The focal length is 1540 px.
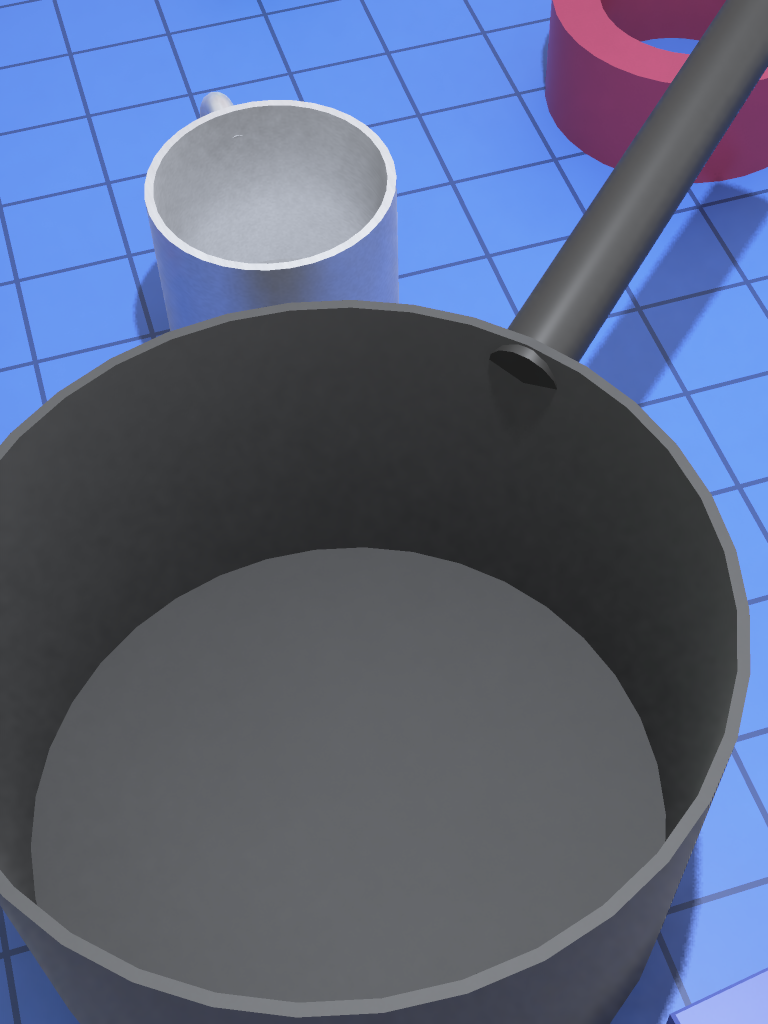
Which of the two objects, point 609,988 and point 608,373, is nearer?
point 609,988

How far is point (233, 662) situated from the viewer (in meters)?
0.487

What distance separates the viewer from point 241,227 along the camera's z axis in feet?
1.894

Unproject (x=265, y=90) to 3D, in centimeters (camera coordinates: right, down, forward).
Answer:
(-5.1, -18.2, 66.3)

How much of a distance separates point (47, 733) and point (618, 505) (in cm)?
18.5

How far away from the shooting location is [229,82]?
66.7cm

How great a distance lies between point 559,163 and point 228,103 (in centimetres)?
15.0

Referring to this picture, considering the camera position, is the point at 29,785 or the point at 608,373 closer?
the point at 29,785

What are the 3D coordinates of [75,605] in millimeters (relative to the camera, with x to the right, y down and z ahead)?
(-92, 28, 460)

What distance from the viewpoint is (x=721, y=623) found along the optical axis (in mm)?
379

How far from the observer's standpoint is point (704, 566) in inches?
15.35

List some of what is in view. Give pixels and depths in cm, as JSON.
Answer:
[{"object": "pot", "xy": [372, 647], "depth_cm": 49.0}]

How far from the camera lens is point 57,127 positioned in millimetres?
651

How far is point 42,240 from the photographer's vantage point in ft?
2.003

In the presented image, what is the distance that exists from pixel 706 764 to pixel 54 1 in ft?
1.634

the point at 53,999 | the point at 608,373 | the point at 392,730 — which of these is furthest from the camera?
the point at 608,373

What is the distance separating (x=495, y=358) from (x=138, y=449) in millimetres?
106

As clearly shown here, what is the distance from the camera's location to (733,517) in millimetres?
522
